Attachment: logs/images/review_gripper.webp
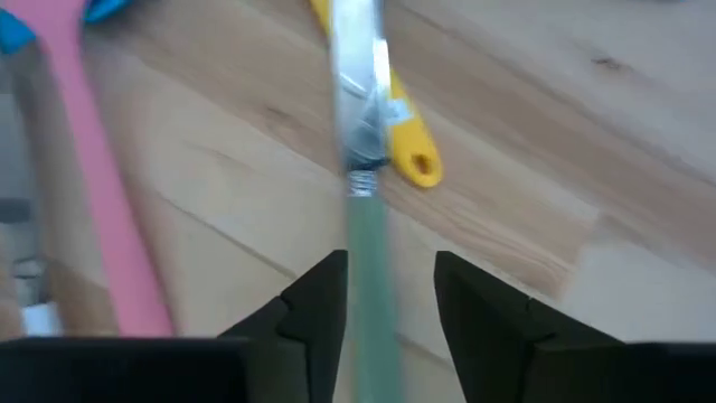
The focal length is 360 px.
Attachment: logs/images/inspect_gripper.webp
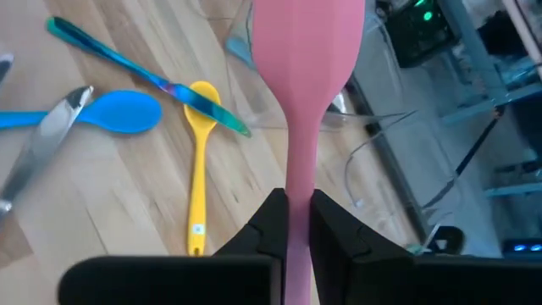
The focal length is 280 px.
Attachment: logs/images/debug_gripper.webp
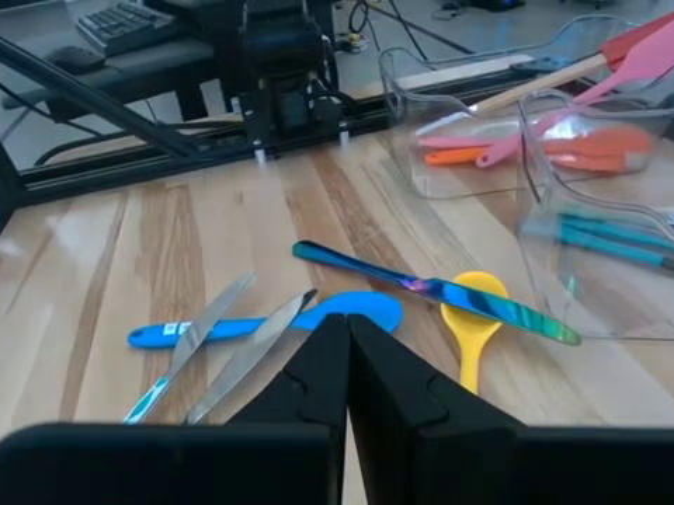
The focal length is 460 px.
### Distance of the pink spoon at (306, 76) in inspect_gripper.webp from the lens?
I'd estimate 9.4 cm.

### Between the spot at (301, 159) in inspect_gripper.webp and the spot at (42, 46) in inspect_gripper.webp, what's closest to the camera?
The spot at (301, 159) in inspect_gripper.webp is nearer the lens.

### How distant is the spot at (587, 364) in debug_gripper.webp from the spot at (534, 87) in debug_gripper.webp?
It comes to 29.2 cm.

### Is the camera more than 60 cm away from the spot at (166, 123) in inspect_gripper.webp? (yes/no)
no

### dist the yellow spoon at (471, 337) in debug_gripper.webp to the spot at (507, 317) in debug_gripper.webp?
roughly 2.7 cm

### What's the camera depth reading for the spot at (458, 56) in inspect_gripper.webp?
282.9 cm.

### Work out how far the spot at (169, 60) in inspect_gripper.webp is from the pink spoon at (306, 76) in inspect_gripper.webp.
Straight line: 28.5 cm.

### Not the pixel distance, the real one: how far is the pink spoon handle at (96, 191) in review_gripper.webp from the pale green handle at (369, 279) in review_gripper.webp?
Close to 11.2 cm.

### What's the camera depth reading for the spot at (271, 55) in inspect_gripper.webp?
Somewhere near 9.3 cm.

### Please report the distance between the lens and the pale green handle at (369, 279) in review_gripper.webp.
14.7 cm, roughly.

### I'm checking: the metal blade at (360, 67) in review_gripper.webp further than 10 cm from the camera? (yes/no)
yes

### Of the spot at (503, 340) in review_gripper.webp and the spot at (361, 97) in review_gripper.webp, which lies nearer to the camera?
The spot at (503, 340) in review_gripper.webp, by the look of it.

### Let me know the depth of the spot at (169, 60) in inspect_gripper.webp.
33.1 cm.

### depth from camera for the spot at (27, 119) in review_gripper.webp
Approximately 14.9 cm.

